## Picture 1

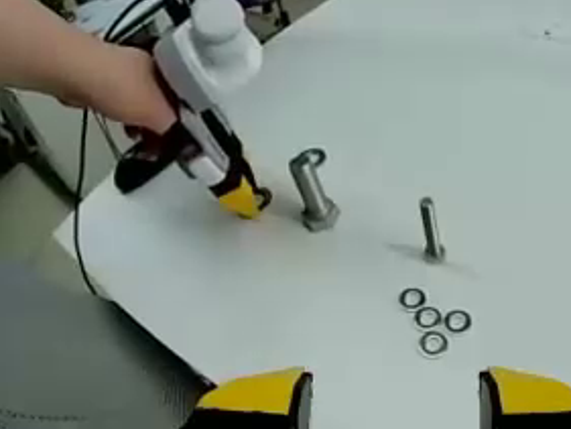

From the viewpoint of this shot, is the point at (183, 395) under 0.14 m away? no
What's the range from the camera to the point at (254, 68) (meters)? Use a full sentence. The camera sees the point at (254, 68) at a depth of 0.310 m.
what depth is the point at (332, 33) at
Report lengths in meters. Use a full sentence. The point at (332, 33) sits 0.690 m from the camera.
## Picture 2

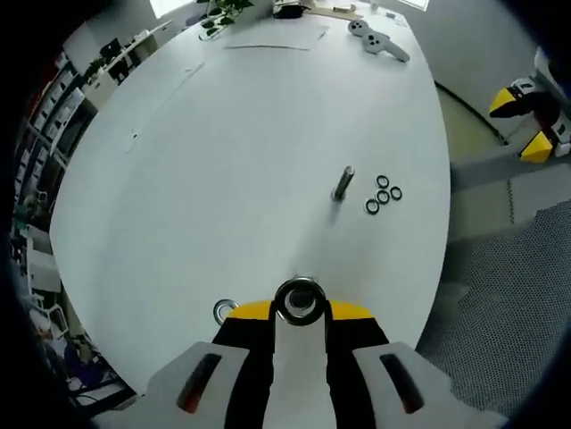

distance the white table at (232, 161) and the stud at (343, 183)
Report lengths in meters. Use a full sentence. The straight-line distance between the white table at (232, 161) and the stud at (343, 183) is 0.146 m.
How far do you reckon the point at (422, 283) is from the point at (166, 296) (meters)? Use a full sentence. The direct distance between the point at (422, 283) and the point at (166, 296) works out to 0.323 m.
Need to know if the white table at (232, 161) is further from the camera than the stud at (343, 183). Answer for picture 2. yes
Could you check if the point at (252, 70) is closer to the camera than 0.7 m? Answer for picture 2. yes
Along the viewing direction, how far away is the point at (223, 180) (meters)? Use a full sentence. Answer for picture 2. The z-distance from the camera to the point at (223, 180) is 0.222 m.
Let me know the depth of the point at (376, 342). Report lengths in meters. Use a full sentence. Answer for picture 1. The estimated depth of the point at (376, 342) from the camera is 0.280 m.
